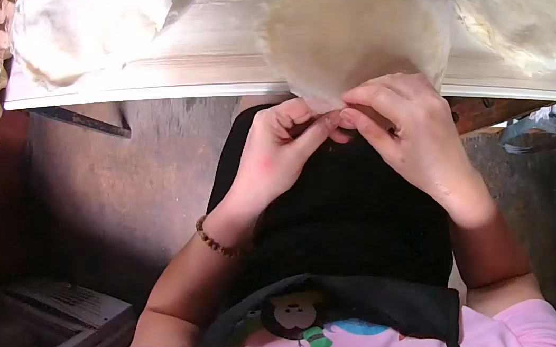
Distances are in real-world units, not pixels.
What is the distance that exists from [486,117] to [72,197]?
141.5cm

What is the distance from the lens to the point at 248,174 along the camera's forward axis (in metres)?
0.288

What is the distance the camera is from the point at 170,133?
1104mm

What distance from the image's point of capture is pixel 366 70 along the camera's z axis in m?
0.315

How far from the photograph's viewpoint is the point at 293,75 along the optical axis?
0.290 m

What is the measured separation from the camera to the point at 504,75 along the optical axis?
11.70 inches

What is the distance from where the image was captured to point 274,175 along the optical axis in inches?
11.16

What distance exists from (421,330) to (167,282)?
0.263 m

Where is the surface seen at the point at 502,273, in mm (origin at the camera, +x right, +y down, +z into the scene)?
(244, 124, 291)

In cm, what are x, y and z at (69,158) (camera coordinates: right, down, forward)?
(-87.1, -2.8, 113.9)

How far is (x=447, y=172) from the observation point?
0.242 meters

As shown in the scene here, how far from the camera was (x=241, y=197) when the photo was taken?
0.293 m

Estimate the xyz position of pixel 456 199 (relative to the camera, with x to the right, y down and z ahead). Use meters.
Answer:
(0.155, 0.026, 0.255)

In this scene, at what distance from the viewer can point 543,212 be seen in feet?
3.171
